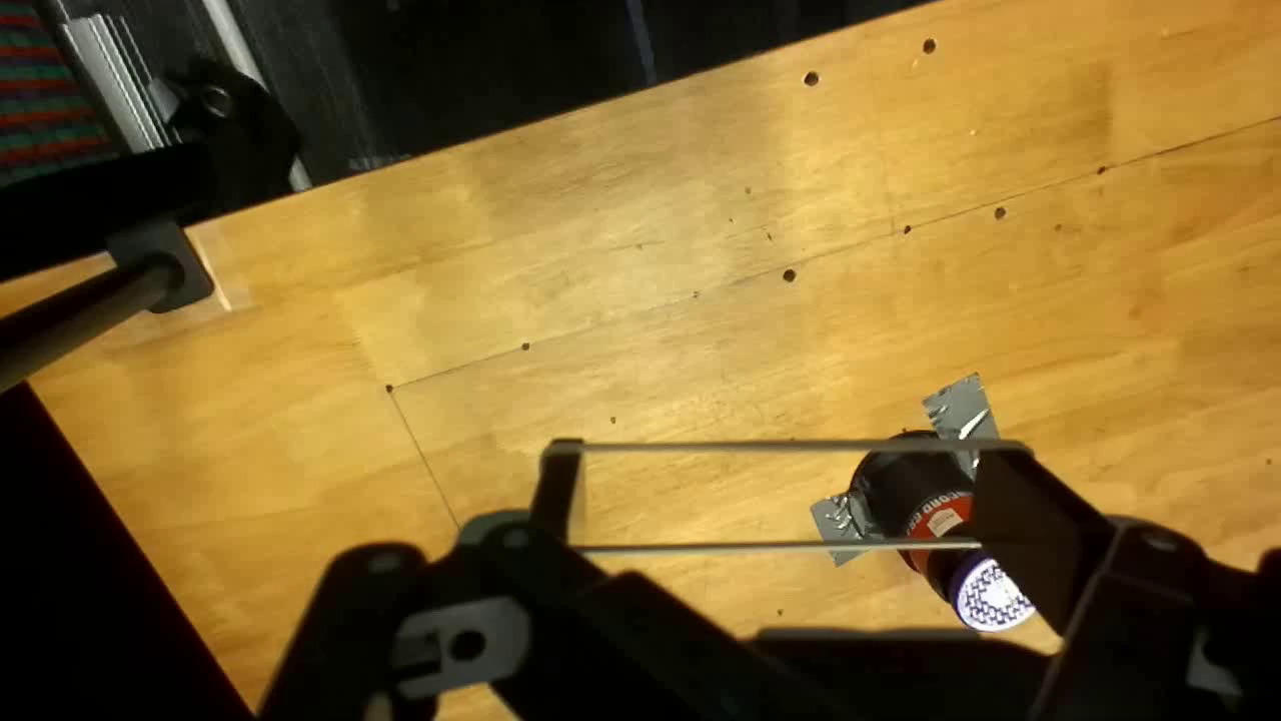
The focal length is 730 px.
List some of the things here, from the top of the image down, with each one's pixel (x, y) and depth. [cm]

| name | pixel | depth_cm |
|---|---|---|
| silver duct tape | [961, 410] | 58.8 |
| silver duct tape | [840, 518] | 61.3 |

